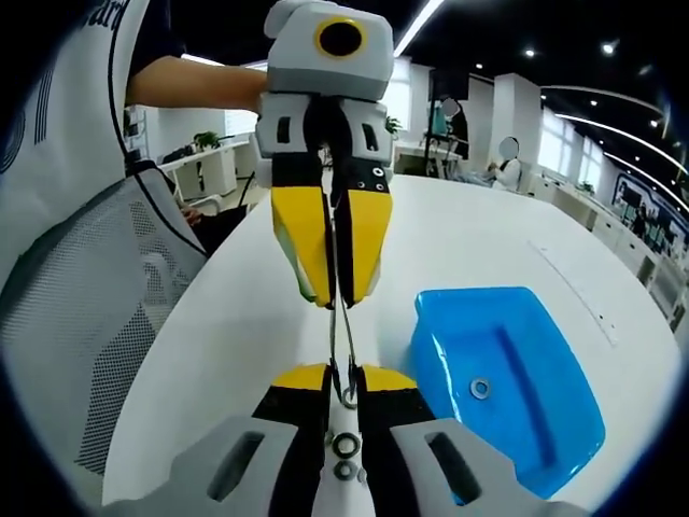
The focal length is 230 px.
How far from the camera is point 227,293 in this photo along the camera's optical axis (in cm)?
22.5

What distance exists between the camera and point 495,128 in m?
2.876

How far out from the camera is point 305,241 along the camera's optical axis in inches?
3.25

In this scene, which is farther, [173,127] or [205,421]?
[173,127]

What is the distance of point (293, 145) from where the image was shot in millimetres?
97

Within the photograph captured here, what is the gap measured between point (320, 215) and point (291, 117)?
6.8cm

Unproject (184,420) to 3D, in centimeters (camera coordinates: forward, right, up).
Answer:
(10.5, -11.8, -11.5)

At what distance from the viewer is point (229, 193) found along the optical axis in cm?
305.4

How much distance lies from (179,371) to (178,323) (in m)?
0.059

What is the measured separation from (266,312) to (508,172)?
2387 mm

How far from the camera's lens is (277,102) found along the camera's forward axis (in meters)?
0.107

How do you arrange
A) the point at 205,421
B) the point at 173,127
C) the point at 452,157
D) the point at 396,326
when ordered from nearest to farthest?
1. the point at 205,421
2. the point at 396,326
3. the point at 452,157
4. the point at 173,127

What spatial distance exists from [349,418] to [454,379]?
8.5 centimetres

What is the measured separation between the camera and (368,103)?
0.405ft

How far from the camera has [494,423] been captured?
0.109 m

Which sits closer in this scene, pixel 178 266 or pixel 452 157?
pixel 178 266

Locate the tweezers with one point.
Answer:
(345,389)

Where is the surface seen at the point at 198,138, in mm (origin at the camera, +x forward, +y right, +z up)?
(2680, -2361, 2010)
